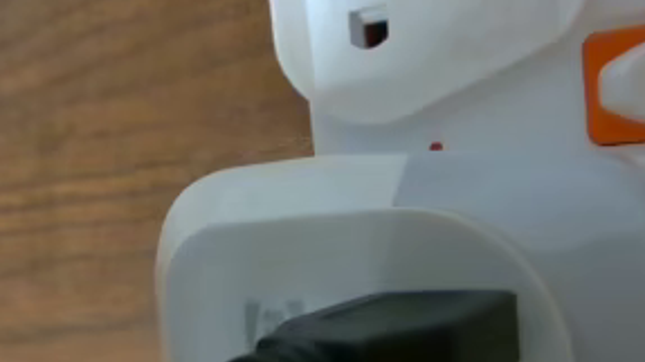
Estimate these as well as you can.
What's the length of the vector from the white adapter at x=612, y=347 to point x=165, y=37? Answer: about 4.8 in
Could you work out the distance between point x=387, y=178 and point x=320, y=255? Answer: about 0.5 in
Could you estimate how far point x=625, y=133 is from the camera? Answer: about 4.1 in
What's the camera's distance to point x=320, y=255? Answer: about 3.4 in
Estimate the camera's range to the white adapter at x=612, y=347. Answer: about 2.9 in
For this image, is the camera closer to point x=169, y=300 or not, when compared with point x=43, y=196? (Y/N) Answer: Y
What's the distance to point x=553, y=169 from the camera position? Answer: about 3.3 in
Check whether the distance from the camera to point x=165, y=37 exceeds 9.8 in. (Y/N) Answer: N
